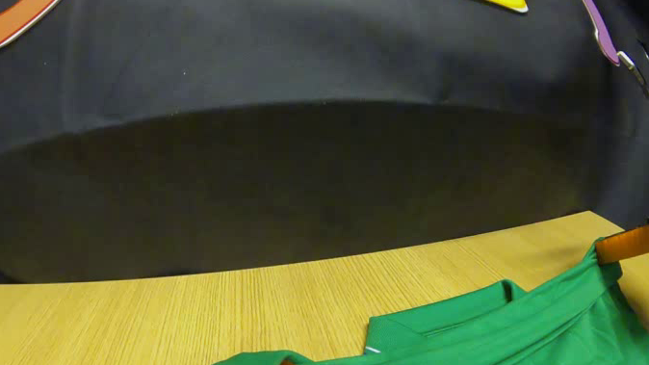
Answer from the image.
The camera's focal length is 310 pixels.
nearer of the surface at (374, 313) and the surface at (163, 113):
the surface at (163, 113)
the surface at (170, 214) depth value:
251 millimeters
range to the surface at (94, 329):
204 millimeters
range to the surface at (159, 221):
250 millimeters
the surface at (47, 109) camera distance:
188 millimeters
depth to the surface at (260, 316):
253 millimeters
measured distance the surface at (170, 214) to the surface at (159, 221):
15 millimeters
